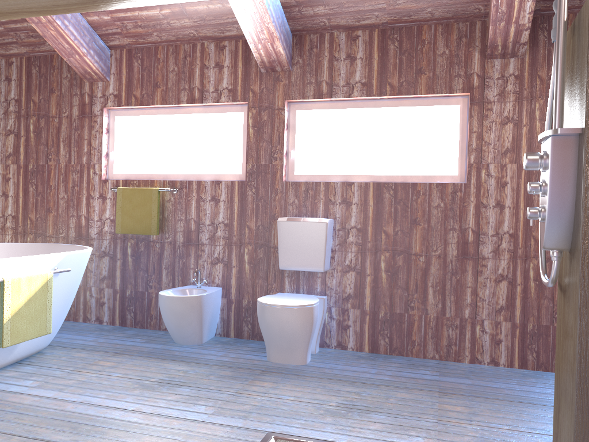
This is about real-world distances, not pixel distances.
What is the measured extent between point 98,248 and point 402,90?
266 centimetres

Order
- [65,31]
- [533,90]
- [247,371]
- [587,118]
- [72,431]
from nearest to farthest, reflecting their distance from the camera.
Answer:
1. [587,118]
2. [72,431]
3. [247,371]
4. [533,90]
5. [65,31]

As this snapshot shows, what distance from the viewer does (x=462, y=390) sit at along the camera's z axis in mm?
2769

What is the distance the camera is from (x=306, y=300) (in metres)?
3.18

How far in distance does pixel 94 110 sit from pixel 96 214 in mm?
846

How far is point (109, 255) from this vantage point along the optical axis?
410cm

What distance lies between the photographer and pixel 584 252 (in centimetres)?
124

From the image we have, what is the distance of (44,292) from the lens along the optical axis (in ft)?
9.39

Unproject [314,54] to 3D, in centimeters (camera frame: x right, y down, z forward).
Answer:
(14, -117, 360)

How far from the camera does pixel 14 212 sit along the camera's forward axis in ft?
14.4

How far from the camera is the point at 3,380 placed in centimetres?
270

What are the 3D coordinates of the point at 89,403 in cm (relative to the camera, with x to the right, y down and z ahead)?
(-97, 87, 242)

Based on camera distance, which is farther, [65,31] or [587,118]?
[65,31]

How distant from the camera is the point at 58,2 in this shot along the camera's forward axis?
2616 millimetres

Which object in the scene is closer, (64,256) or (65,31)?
(64,256)

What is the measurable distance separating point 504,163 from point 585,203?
2.11m

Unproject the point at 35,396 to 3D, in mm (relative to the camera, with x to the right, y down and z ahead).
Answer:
(-1263, 856, 2492)

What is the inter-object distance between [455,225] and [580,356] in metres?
2.12

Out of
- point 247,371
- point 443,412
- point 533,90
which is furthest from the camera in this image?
point 533,90

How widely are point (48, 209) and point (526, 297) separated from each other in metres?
3.73

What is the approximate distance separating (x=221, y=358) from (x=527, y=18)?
2.73 metres

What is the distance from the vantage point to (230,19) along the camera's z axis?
359cm

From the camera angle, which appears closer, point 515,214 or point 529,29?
point 529,29
